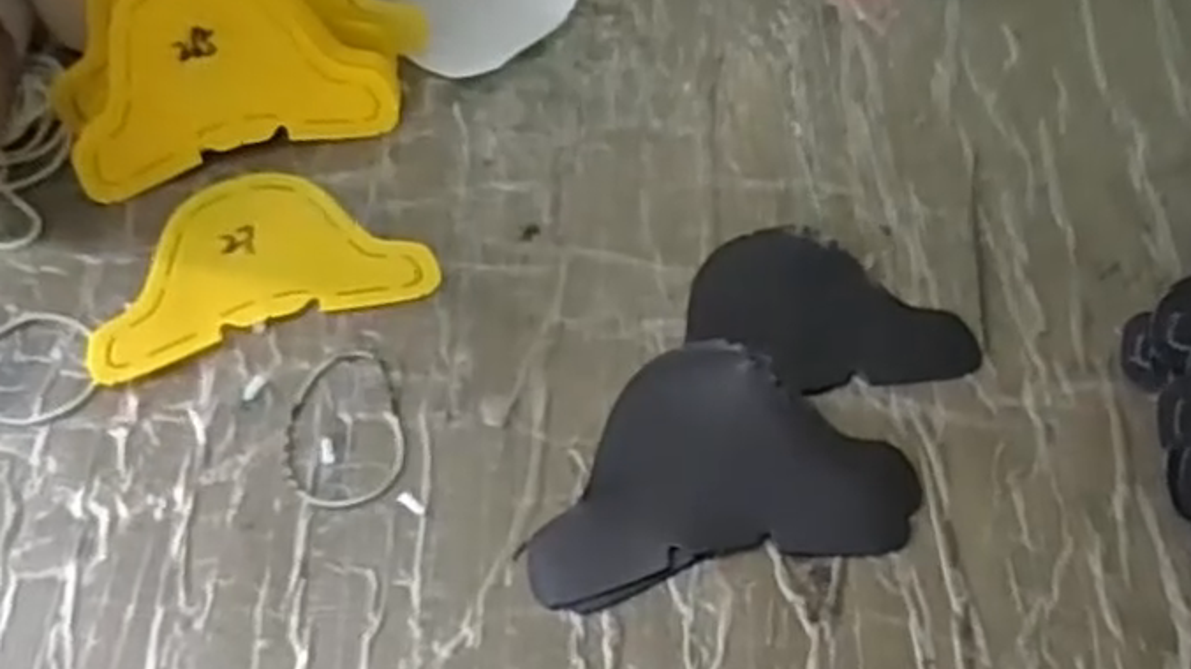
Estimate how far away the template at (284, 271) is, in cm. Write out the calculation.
Endpoints: (85, 356), (434, 255)
Physical span ≈ 15.8 cm
Apparent span = √((434 - 85)² + (356 - 255)²) = 363 px
Focal length ≈ 1140 px
Distance from the camera = focal length × physical span / apparent span = 1140 × 15.8 / 363 = 49.6 cm
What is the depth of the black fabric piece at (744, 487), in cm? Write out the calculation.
Endpoints: (526, 547), (915, 470)
Physical span ≈ 15.4 cm
Apparent span = √((915 - 526)² + (547 - 470)²) = 397 px
Distance from the camera = focal length × physical span / apparent span = 1140 × 15.4 / 397 = 44.2 cm
